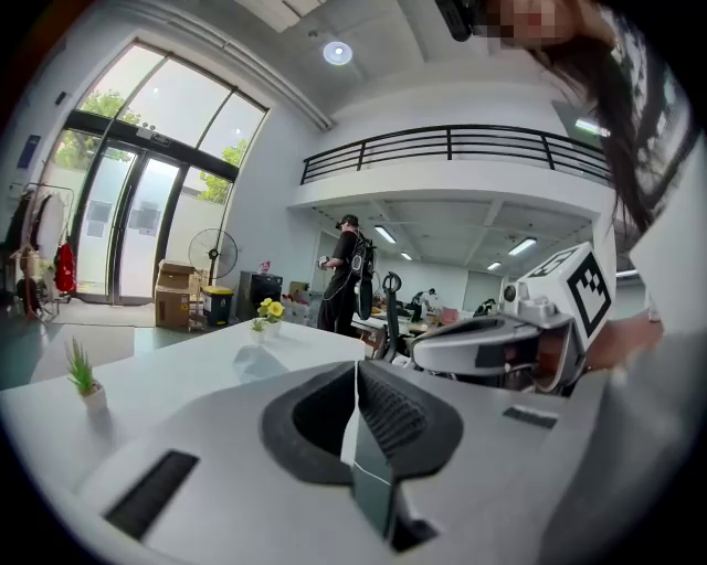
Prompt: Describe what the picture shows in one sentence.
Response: A fisheye view over gripper jaws shows a white table with small potted plants, a person in black standing beyond it, another person close by on the right, and a bright room with tall glass doors and a railed balcony.

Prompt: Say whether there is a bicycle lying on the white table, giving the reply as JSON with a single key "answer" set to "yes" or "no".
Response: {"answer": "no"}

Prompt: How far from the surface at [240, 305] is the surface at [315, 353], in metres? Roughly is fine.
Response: ~2.6 m

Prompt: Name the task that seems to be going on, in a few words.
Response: Operating a hand-held gripper

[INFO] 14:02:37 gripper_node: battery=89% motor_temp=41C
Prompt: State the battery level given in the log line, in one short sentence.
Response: The battery level is 89%.

